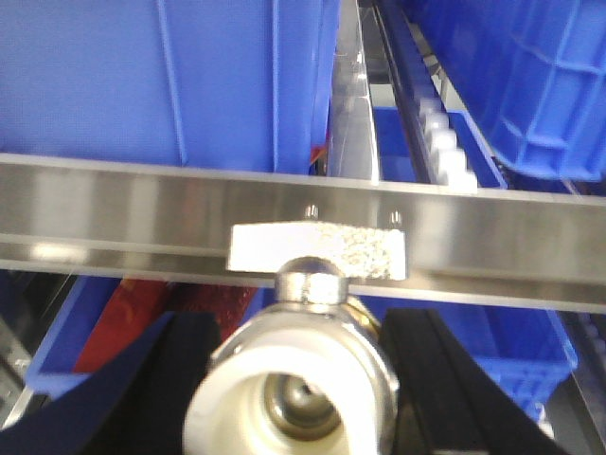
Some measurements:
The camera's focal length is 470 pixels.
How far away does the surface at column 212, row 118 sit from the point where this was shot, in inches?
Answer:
12.1in
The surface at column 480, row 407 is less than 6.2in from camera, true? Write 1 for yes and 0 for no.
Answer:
1
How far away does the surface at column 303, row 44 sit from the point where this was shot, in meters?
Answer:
0.274m
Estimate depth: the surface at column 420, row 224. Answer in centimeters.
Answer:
31.0cm
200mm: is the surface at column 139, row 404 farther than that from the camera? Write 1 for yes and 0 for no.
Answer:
0
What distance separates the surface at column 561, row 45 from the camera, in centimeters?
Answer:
28.9cm
